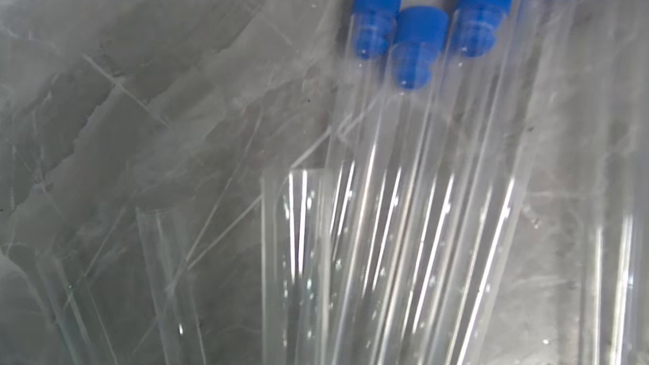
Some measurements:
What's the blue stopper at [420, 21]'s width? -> 15mm
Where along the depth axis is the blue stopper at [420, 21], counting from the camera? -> 120mm
